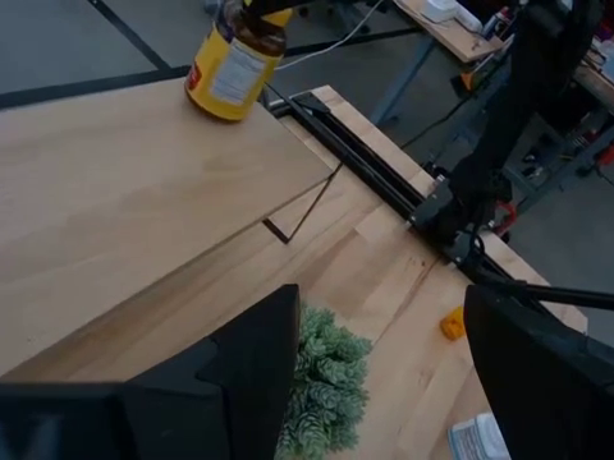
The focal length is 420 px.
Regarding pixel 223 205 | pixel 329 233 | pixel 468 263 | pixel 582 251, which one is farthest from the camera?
pixel 582 251

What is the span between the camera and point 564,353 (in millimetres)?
64

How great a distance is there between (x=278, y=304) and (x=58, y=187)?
314 mm

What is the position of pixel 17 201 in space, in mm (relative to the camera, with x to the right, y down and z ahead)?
(-209, -21, 320)

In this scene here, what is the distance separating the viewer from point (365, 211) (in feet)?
2.381

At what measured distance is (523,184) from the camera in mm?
2316

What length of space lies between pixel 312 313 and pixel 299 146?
0.215 meters

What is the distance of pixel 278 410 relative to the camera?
88 mm

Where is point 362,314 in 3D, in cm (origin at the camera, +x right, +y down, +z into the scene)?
(8.0, 12.0, 58.1)

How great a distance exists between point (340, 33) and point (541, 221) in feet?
6.982

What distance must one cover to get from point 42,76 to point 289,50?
4.949 ft

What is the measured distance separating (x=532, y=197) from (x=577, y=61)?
208.6cm

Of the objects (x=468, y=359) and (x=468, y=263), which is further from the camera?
(x=468, y=263)

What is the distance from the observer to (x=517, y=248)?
2.547 metres

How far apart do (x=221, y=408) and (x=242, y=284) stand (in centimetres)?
48.2

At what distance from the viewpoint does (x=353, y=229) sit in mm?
684

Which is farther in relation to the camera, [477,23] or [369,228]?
[477,23]

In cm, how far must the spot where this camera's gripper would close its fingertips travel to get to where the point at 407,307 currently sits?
54.4

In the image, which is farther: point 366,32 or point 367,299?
point 366,32

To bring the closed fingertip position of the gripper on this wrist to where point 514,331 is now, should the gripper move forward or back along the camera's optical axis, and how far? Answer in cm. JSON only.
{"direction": "back", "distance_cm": 3.2}

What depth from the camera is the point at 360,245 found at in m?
0.667

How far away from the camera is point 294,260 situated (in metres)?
0.592

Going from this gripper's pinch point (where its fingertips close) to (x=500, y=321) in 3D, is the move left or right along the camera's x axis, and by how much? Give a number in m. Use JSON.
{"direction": "right", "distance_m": 0.019}

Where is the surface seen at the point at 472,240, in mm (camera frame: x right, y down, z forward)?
(290, 19, 700)

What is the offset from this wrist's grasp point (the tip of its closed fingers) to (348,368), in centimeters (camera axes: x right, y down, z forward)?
(1.6, 10.3, 25.6)

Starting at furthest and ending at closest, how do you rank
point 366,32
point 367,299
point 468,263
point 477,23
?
point 366,32 → point 477,23 → point 468,263 → point 367,299

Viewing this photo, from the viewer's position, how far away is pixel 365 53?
10.818 feet
